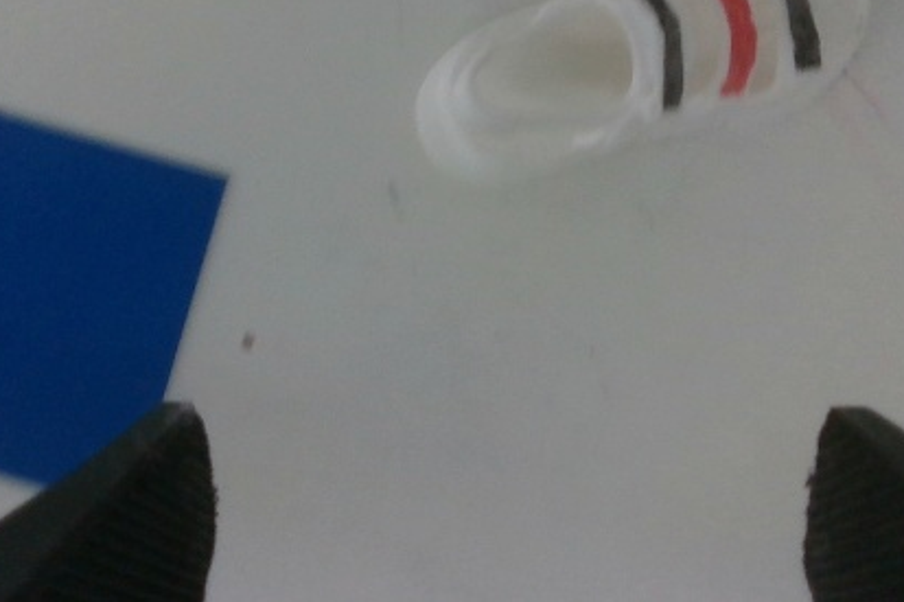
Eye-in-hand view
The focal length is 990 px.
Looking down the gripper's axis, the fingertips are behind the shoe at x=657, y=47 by 5.5 in.
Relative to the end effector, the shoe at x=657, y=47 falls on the right.
